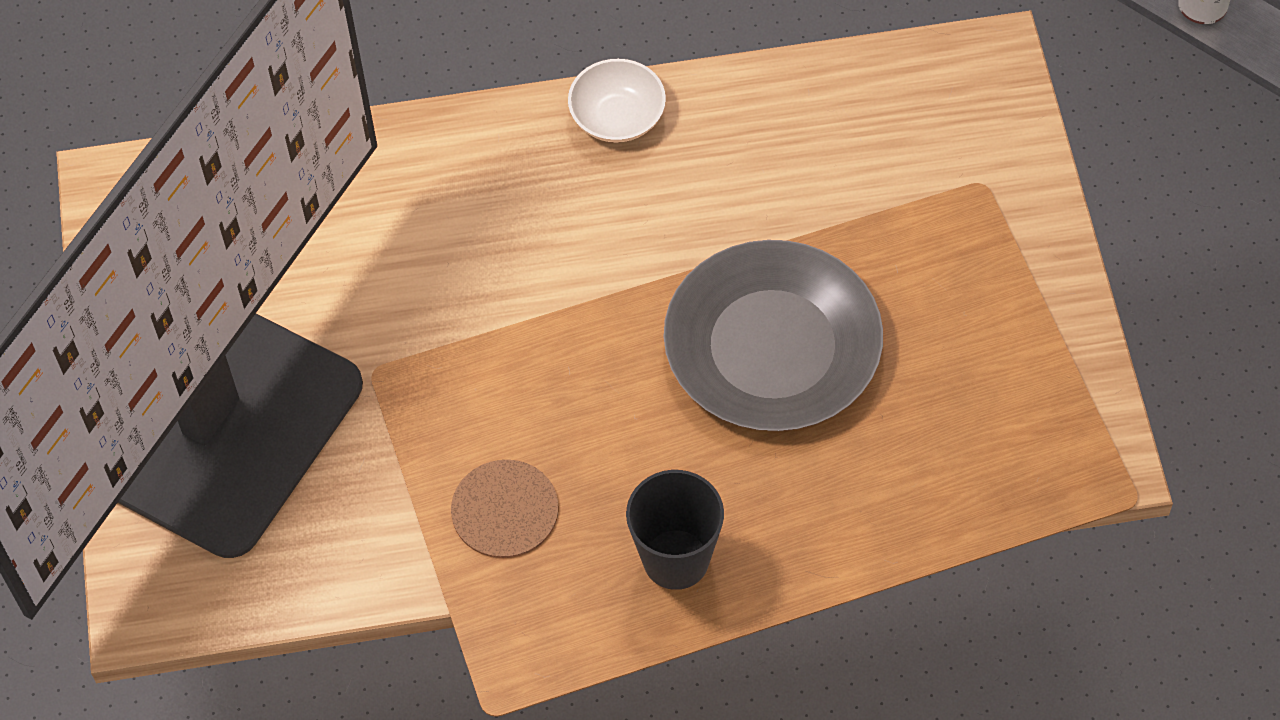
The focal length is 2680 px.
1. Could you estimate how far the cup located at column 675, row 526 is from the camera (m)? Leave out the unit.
2.35
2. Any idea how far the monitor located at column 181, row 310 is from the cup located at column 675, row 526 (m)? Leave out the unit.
0.47
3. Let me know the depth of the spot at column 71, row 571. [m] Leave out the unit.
3.21
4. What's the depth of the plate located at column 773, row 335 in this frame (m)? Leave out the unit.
2.45
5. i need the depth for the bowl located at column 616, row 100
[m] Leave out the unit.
2.58
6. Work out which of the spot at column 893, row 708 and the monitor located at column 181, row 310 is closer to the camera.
monitor located at column 181, row 310
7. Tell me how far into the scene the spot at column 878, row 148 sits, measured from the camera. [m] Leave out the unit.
2.55
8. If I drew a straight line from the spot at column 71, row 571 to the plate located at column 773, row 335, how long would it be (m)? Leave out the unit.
1.14
